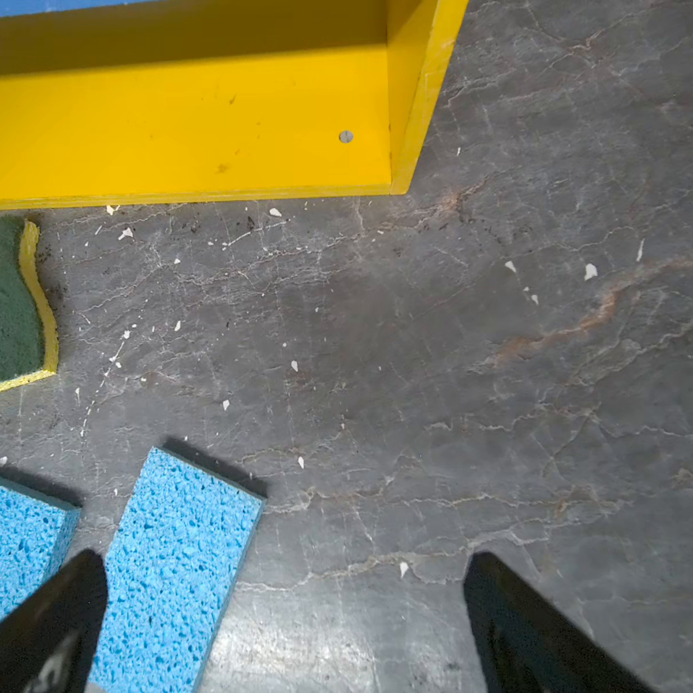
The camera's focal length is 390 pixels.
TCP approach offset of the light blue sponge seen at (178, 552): 8.7 cm.
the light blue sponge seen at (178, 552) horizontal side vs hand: Left.
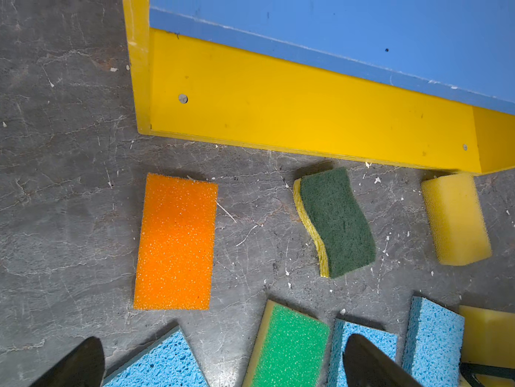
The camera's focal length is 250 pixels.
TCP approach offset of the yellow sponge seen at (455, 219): 22.6 cm.
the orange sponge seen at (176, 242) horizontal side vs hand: Left.
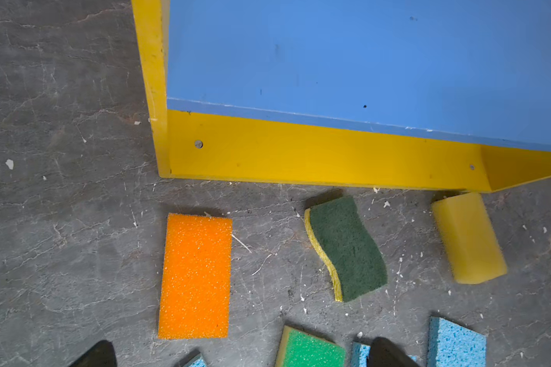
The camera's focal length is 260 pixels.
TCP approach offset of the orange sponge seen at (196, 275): 14.7 cm.
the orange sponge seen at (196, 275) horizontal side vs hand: Left.
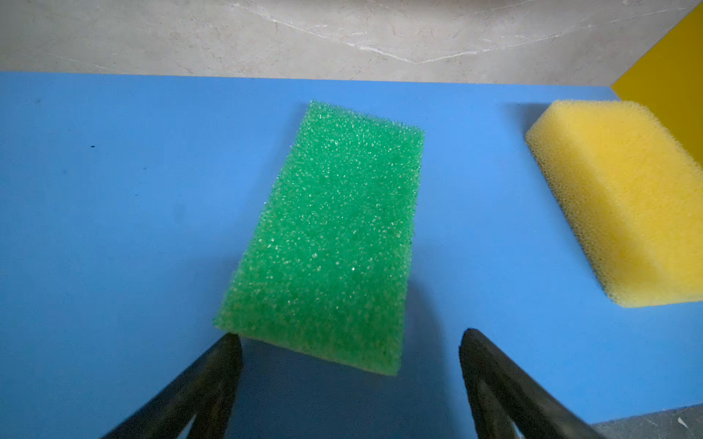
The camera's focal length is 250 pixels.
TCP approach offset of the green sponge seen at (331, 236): 2.9 cm.
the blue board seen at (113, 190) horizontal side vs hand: Left.
